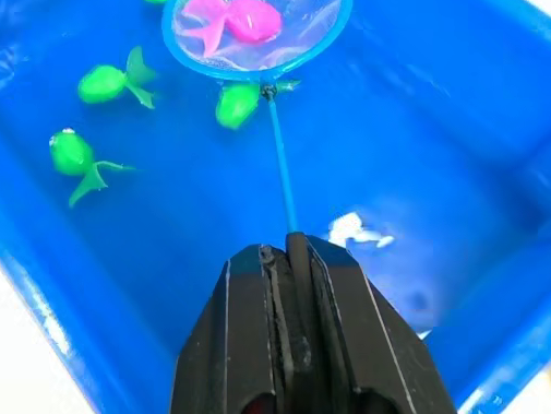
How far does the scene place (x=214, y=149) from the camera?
0.196 meters

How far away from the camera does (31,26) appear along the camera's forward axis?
0.725 ft

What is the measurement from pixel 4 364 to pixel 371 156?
18.9 centimetres

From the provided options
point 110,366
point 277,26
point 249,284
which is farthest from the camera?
point 277,26

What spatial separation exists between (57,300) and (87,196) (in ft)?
0.273

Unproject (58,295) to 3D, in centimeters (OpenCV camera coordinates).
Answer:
(-6.2, 2.5, 11.8)

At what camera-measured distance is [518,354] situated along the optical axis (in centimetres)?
10.8

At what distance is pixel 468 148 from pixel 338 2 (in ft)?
0.283

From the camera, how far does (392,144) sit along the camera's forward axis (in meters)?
0.198

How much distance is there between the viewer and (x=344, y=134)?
0.657ft

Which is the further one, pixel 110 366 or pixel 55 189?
pixel 55 189

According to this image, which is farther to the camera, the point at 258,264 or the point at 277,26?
the point at 277,26

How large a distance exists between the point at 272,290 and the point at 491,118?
0.154 metres

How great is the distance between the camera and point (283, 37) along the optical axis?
0.539 feet

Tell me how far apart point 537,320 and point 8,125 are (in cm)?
23.1

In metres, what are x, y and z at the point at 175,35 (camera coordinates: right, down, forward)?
(-0.039, -0.066, 0.165)

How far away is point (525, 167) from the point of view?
7.19 inches

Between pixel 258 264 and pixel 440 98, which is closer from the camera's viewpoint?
pixel 258 264

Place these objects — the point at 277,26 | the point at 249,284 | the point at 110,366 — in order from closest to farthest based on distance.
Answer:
the point at 249,284 < the point at 110,366 < the point at 277,26

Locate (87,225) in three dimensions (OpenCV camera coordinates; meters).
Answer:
(-0.084, 0.008, 0.186)

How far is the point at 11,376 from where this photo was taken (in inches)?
7.08

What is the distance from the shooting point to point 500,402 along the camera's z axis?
0.337 feet
